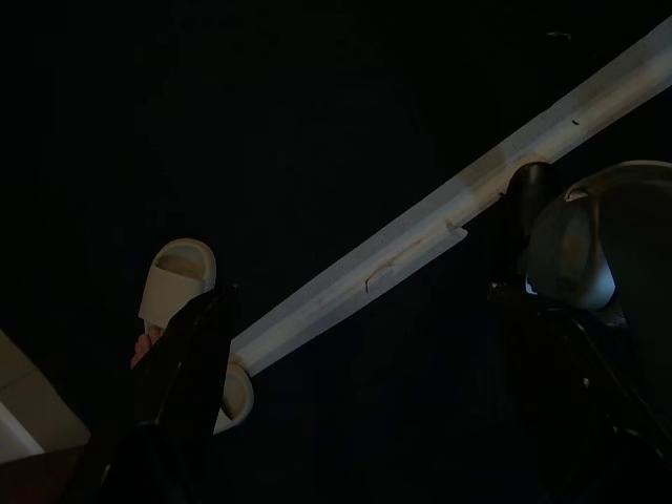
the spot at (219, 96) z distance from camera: 54 cm
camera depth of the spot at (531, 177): 50 cm
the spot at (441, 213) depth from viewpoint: 54 cm
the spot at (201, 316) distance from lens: 9 cm
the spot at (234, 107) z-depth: 54 cm
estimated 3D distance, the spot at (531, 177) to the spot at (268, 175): 32 cm
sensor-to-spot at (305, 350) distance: 60 cm
